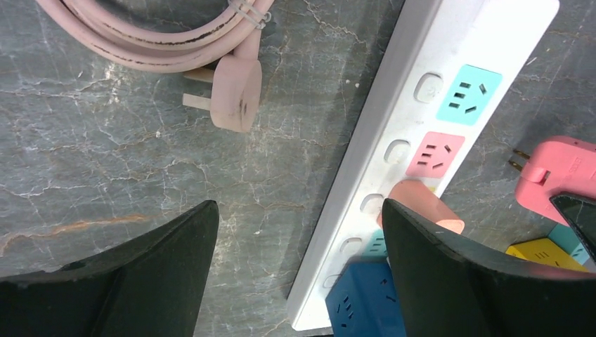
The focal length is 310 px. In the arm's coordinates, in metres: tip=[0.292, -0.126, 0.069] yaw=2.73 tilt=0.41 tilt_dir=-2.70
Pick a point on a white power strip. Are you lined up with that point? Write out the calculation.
White power strip: at (460, 38)
Where the gripper would land: (273, 149)
Error right in the image ~ 0.095 m
Error up in the image ~ 0.069 m
Image right, in the arm's axes = (cos(yaw), sin(yaw)) = (cos(2.73), sin(2.73)) = (-0.916, 0.400)
Image up, in the arm's axes = (-sin(yaw), cos(yaw)) = (-0.400, -0.916)
Move = error right * image right + error up * image up = 0.095 * (-0.916, 0.400) + 0.069 * (-0.400, -0.916) = (-0.115, -0.025) m
Goal = tip + move = (0.292, -0.126) + (-0.115, -0.025) = (0.177, -0.151) m
Distance to move = sqrt((-0.115)**2 + (-0.025)**2) = 0.118 m
Lined up (within 0.02 m)? 0.118 >= 0.02, so no
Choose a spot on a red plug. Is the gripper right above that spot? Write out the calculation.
Red plug: at (557, 170)
Where the gripper would land: (273, 149)
Error right in the image ~ 0.218 m
Error up in the image ~ -0.034 m
Image right, in the arm's axes = (cos(yaw), sin(yaw)) = (cos(2.73), sin(2.73)) = (-0.916, 0.400)
Image up, in the arm's axes = (-sin(yaw), cos(yaw)) = (-0.400, -0.916)
Move = error right * image right + error up * image up = 0.218 * (-0.916, 0.400) + (-0.034) * (-0.400, -0.916) = (-0.186, 0.118) m
Goal = tip + move = (0.292, -0.126) + (-0.186, 0.118) = (0.106, -0.008) m
Distance to move = sqrt((-0.186)**2 + 0.118**2) = 0.220 m
Lined up (within 0.02 m)? 0.220 >= 0.02, so no
